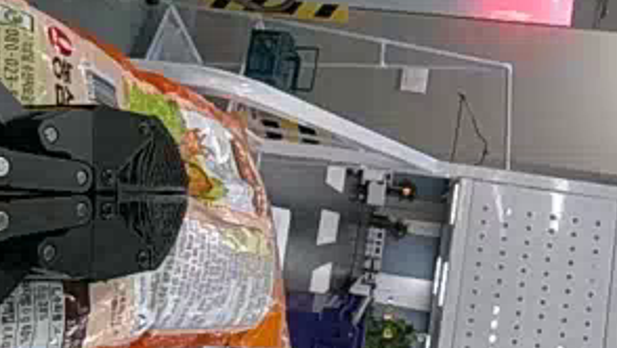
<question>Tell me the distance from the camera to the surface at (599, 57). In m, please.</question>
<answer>2.02</answer>
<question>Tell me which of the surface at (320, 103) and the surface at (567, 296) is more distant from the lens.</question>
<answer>surface at (320, 103)</answer>
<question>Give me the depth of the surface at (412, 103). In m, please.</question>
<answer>2.17</answer>
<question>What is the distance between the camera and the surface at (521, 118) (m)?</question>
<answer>2.06</answer>
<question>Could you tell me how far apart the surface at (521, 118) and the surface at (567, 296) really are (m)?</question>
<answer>1.79</answer>
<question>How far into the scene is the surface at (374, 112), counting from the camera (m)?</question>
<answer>2.21</answer>
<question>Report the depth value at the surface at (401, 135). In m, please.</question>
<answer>2.17</answer>
